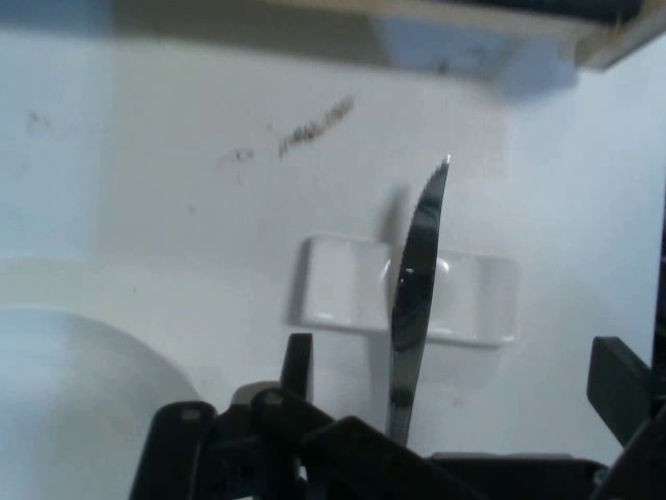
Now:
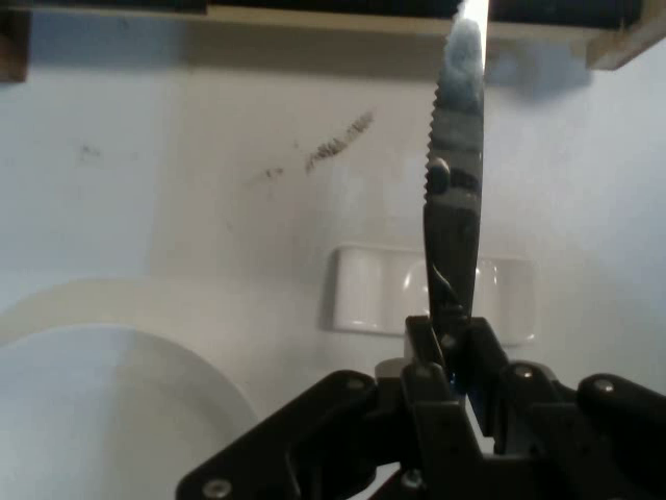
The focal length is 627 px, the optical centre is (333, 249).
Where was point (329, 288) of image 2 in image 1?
[298, 280]
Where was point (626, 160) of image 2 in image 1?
[609, 164]
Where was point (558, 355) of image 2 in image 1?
[535, 362]
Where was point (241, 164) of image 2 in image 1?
[210, 142]
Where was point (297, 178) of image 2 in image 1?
[269, 162]
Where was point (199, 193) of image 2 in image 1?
[161, 171]
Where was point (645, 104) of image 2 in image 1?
[629, 108]
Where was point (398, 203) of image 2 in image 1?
[375, 194]
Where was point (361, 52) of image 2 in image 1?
[344, 34]
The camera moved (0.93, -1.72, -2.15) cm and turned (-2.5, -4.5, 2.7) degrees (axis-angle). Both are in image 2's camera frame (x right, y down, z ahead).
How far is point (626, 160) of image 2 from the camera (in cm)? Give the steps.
In image 1: (609, 164)
Lens distortion: small
With the camera's turn undone = (609, 164) rotated by (2.5, 4.5, -2.7) degrees = (667, 117)
Parallax in y = 117 - 160 = -43 px
Pixels from centre = 117 - 249 = -132 px
Depth = (focal length * move down - pixels from centre * move ahead) / parallax = (627 * (-1.72) - (-132) * (-2.15)) / (-43) = (-1078.44 - 283.8) / (-43) = -1362.24 / (-43) = 31.7 cm
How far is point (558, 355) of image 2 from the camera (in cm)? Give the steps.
In image 1: (535, 362)
Lens distortion: small
With the camera's turn undone = (535, 362) rotated by (2.5, 4.5, -2.7) degrees = (594, 326)
Parallax in x = 594 - 558 = 36 px
Pixels from centre = 594 - 333 = 261 px
Depth = (focal length * move right - pixels from centre * move ahead) / parallax = (627 * 0.93 - 261 * (-2.15)) / 36 = (583.11 - (-561.15)) / 36 = 1144.26 / 36 = 31.8 cm
